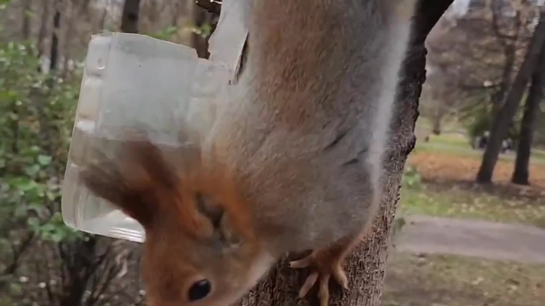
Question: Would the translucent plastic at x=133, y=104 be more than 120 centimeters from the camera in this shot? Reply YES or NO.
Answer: NO.

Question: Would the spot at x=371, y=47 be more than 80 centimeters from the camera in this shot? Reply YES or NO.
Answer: NO.

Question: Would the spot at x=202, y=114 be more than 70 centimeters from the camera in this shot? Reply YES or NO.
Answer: NO.

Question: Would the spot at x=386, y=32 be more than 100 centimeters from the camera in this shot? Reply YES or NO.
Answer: NO.

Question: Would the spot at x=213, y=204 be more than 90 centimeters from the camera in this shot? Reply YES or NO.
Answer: NO.

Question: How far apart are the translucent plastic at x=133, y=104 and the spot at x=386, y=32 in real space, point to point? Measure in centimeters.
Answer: Roughly 14.7 centimeters.

